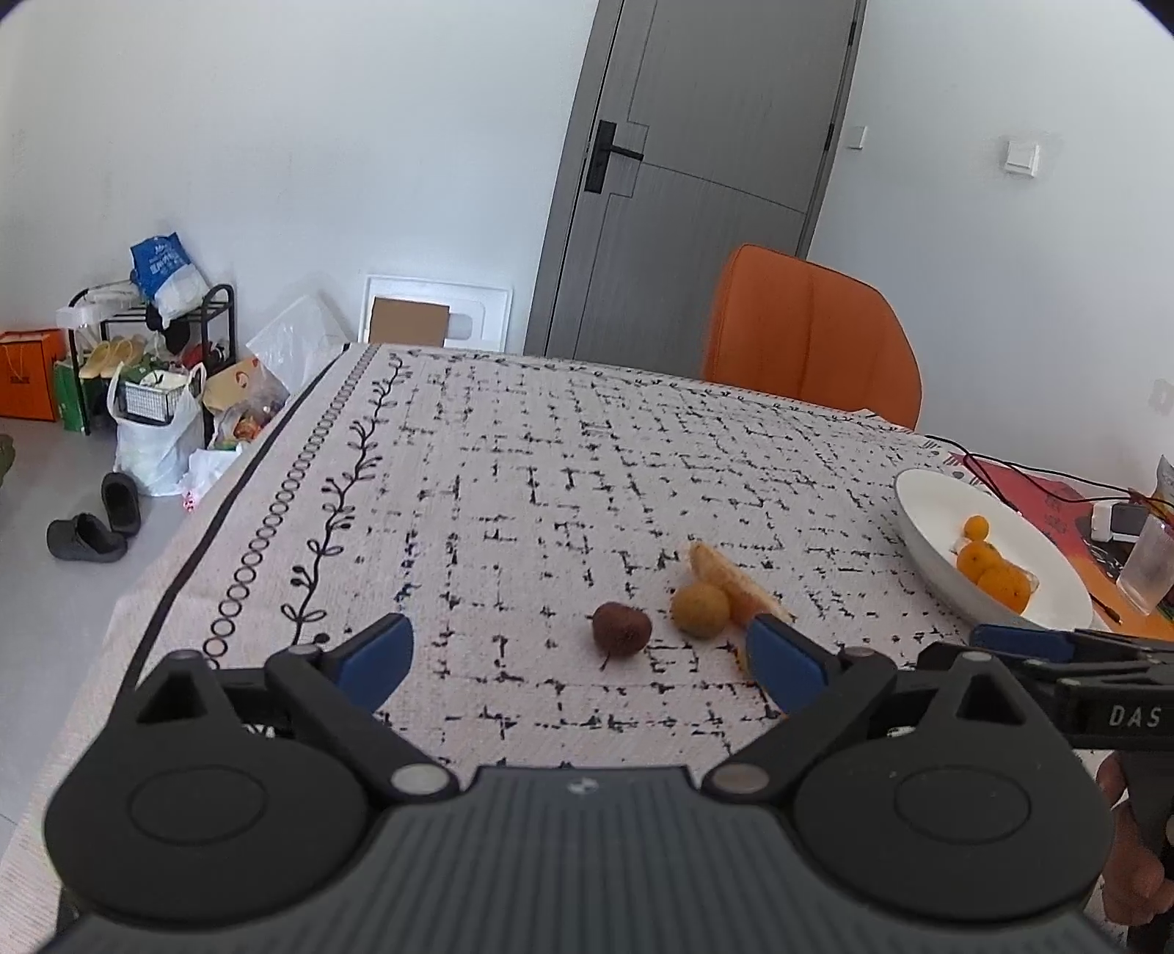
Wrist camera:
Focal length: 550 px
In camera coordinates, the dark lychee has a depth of 0.222 m.
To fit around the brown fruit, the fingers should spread 0.028 m.
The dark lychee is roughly 0.026 m across.
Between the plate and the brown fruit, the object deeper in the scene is the plate.
